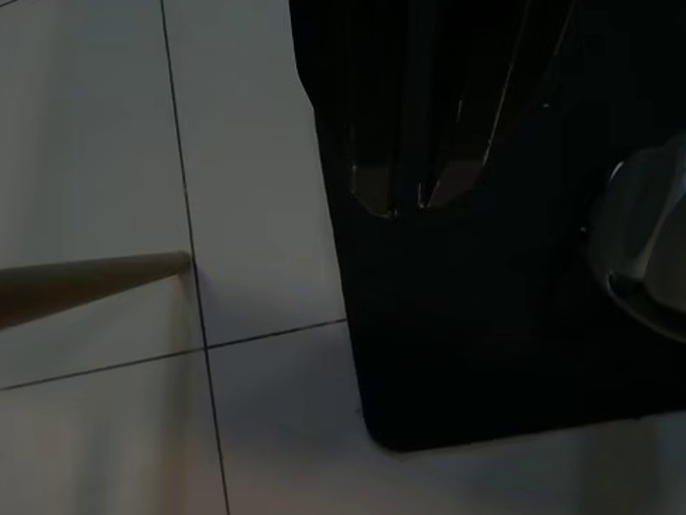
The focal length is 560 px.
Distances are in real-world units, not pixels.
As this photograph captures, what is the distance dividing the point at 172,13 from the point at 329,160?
301 millimetres

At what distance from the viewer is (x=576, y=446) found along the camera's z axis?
1.729ft

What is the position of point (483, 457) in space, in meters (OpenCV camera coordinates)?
(0.139, 0.199, 0.546)

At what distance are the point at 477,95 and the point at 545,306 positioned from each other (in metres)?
0.518

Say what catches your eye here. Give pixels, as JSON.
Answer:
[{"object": "tiled floor", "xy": [50, 102]}]

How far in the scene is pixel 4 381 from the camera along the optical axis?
2.302 ft

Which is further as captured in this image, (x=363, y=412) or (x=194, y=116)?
(x=194, y=116)

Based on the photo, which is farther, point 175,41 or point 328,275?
point 175,41

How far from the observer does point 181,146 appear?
68.5cm

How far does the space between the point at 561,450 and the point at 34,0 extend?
88.8 cm

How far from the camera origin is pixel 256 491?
1.966 feet

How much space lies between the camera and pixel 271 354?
615 mm

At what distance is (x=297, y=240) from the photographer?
2.054 ft

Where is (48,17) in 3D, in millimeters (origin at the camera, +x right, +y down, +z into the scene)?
(-408, -333, 786)

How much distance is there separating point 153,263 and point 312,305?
6.70 inches

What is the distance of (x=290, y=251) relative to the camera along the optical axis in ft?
2.055

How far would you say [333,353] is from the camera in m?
0.598

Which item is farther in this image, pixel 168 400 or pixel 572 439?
pixel 168 400
